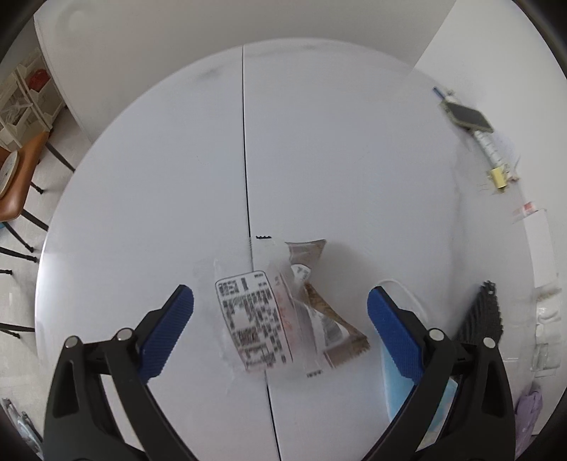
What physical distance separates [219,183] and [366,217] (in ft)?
0.441

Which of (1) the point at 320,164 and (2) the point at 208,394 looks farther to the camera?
(1) the point at 320,164

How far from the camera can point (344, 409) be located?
130 mm

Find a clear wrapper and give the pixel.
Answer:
(262, 316)

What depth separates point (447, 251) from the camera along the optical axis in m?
0.198

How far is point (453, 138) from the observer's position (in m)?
0.292

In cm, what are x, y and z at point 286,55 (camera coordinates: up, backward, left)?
(28.3, -27.1, -1.1)

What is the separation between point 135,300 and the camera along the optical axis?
0.134 meters

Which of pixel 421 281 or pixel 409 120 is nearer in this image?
pixel 421 281

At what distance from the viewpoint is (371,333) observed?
0.155m

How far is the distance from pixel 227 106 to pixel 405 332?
0.250 meters

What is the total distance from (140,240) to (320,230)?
14.8 cm

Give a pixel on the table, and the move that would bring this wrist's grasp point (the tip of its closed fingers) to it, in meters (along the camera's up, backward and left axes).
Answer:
(170, 199), offset (0.061, -0.035, 0.090)

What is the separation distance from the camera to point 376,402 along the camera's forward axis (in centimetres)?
13.4

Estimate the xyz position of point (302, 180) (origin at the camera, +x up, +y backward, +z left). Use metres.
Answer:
(0.045, -0.191, -0.021)

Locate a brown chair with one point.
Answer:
(16, 184)

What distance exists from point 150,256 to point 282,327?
0.114 m

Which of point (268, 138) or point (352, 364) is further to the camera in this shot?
point (268, 138)

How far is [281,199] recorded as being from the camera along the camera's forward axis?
7.14 inches

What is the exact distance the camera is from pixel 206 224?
0.538 ft
